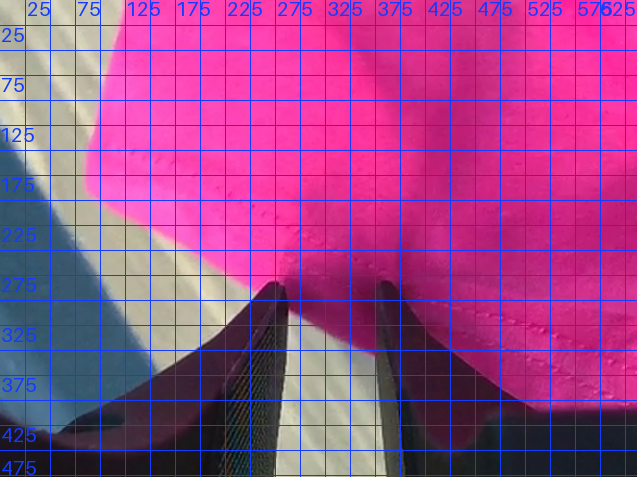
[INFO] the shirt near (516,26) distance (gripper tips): 70 millimetres
